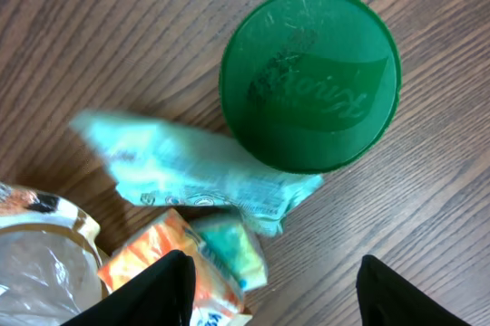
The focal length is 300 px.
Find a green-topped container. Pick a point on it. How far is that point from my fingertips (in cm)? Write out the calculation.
Where the fingertips would meet: at (270, 267), depth: about 9.5 cm
Green-topped container: at (311, 71), depth: about 10.4 cm
Ahead = object depth - fingertip depth = 10.4 - 9.5 = 0.9 cm
Right of the fingertips: about 1.4 cm
Down from the fingertips: about -6.6 cm
Distance = sqrt(ahead^2 + right^2 + down^2) = sqrt(0.9^2 + 1.4^2 + (-6.6)^2) = 6.8 cm
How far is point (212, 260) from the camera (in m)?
0.187
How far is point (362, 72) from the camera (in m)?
0.104
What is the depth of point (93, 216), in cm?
21.2
